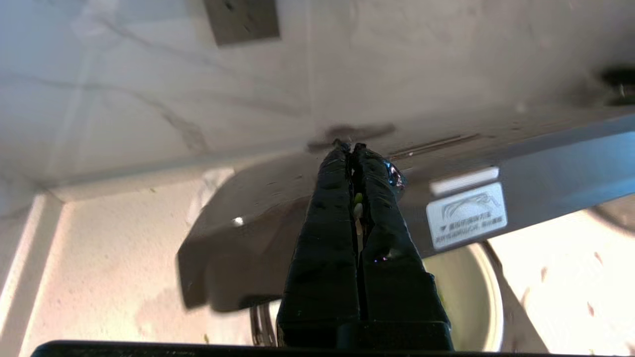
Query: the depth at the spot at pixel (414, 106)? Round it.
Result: ~25 in.
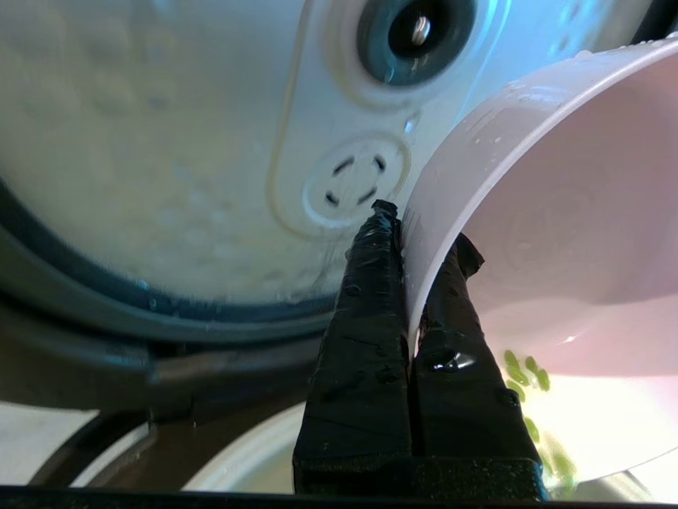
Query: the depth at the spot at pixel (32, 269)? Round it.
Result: ~5 in.
